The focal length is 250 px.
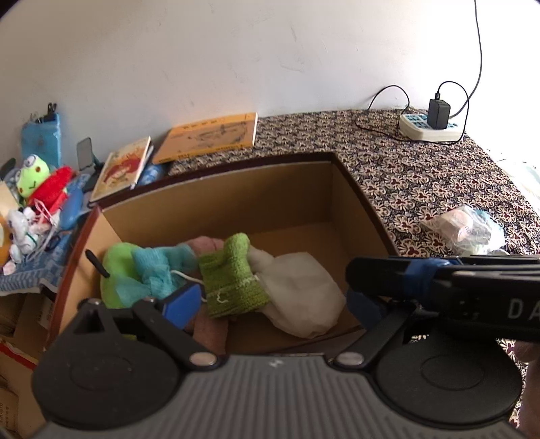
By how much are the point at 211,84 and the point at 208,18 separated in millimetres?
194

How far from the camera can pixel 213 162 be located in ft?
1.691

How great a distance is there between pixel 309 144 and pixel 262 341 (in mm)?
419

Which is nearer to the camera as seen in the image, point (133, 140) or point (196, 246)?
point (196, 246)

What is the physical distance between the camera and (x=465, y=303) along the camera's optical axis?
0.061 m

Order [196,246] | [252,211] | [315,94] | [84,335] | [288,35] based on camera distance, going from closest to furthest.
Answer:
[84,335]
[196,246]
[252,211]
[288,35]
[315,94]

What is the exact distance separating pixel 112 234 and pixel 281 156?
0.849 feet

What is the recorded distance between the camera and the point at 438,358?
5.2cm

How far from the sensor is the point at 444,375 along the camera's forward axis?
4.6 cm

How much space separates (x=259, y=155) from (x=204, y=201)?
23.6cm

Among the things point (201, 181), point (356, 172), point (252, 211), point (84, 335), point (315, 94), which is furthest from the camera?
point (315, 94)

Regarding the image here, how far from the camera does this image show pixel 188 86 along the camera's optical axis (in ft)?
1.924

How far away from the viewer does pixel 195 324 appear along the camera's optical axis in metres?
0.224

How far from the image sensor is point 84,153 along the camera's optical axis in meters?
0.545

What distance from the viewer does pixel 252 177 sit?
30.7cm

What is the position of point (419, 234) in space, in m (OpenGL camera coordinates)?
(0.204, -0.014, -0.326)

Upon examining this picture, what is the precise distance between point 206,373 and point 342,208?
0.874 ft

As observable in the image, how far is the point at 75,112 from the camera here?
56.1 centimetres

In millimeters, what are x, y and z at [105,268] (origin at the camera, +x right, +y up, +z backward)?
(-200, -51, -237)

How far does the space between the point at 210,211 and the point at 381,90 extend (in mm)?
603

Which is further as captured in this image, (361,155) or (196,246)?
(361,155)

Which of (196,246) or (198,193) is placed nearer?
(196,246)

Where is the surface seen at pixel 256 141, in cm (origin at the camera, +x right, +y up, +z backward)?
(-5.1, 18.9, -55.7)
